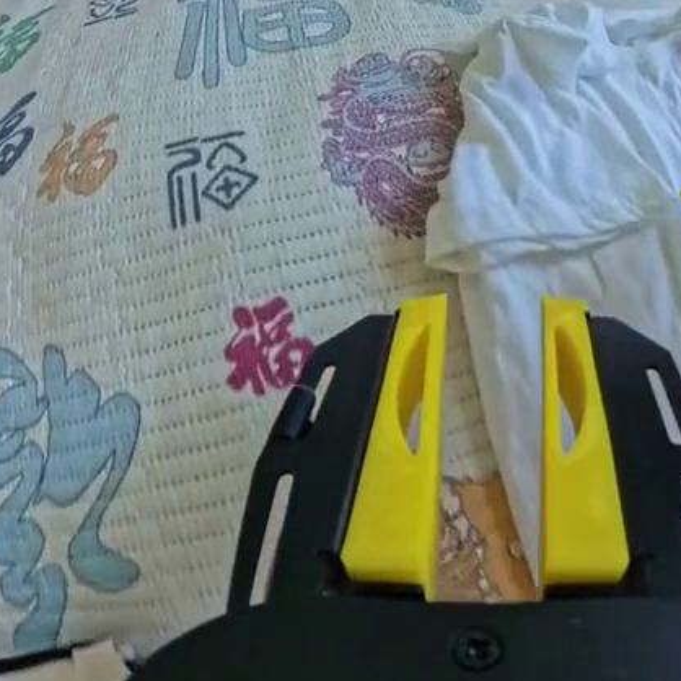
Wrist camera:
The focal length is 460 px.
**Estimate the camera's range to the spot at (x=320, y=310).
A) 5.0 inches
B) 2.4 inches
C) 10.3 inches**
C

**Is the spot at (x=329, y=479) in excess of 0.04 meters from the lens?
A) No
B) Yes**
B

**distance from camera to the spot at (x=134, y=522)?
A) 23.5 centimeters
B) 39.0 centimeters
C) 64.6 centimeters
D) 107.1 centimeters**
A

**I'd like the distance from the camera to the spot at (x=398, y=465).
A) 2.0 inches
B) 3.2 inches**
B

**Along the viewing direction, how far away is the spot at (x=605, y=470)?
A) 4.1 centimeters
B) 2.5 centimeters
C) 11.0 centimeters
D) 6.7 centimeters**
D

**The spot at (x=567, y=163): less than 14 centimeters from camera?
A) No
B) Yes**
A

